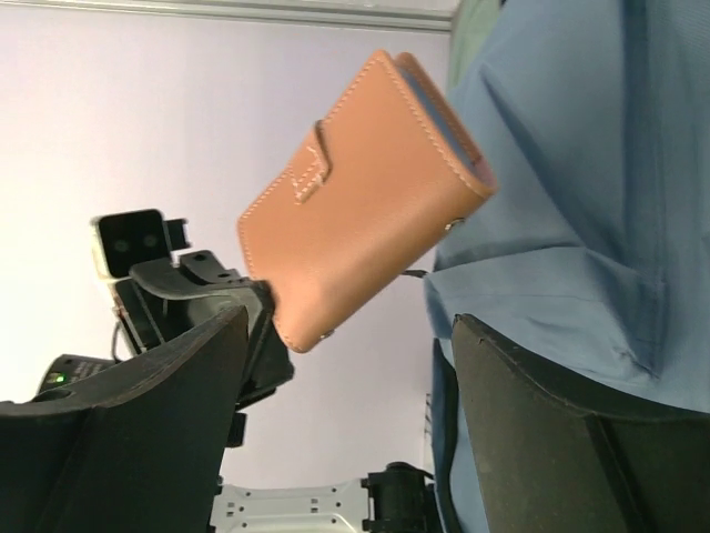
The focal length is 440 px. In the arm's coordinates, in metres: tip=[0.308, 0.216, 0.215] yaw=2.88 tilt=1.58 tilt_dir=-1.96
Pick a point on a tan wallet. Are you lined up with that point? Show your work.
Tan wallet: at (385, 172)
Spot straight below the gripper: (690, 337)
Error right in the image ≈ 0.043 m, ignoring height (the point only appears left of the landing spot because of the viewpoint)
Error up in the image ≈ 0.026 m
Image right, in the arm's axes = (cos(yaw), sin(yaw)) = (cos(2.88), sin(2.88)) = (-0.966, 0.259)
Image up, in the arm's axes = (-sin(yaw), cos(yaw)) = (-0.259, -0.966)
Move = error right × image right + error up × image up = 0.043 × (-0.966, 0.259) + 0.026 × (-0.259, -0.966) = (-0.048, -0.014) m
New position = tip + move = (0.308, 0.216) + (-0.048, -0.014) = (0.260, 0.202) m
Length of the move = √((-0.048)² + (-0.014)²) = 0.050 m
Lined up (within 0.02 m)? 0.050 ≥ 0.02, so no
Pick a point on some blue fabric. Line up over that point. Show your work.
Blue fabric: at (582, 97)
Spot straight below the gripper: (690, 337)
Error right in the image ≈ 0.047 m, ignoring height (the point only appears left of the landing spot because of the viewpoint)
Error up in the image ≈ 0.100 m
Image right, in the arm's axes = (cos(yaw), sin(yaw)) = (cos(2.88), sin(2.88)) = (-0.966, 0.259)
Image up, in the arm's axes = (-sin(yaw), cos(yaw)) = (-0.259, -0.966)
Move = error right × image right + error up × image up = 0.047 × (-0.966, 0.259) + 0.100 × (-0.259, -0.966) = (-0.071, -0.084) m
New position = tip + move = (0.308, 0.216) + (-0.071, -0.084) = (0.237, 0.132) m
Length of the move = √((-0.071)² + (-0.084)²) = 0.110 m
Lined up already (within 0.02 m)? 0.110 ≥ 0.02, so no
